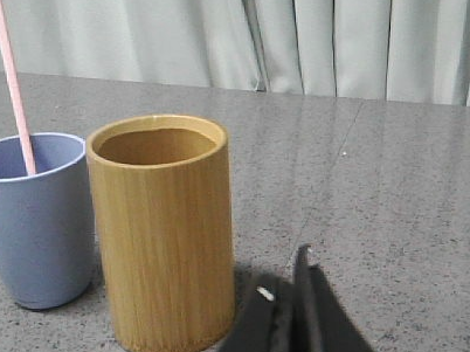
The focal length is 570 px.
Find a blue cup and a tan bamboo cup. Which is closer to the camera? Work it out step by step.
Blue cup: pixel (34, 219), depth ≈ 36.0 cm
Tan bamboo cup: pixel (157, 166), depth ≈ 30.6 cm
Comparison: 30.6 < 36.0
Answer: tan bamboo cup
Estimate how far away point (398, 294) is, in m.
0.409
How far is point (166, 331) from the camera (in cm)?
34.7
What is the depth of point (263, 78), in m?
0.854
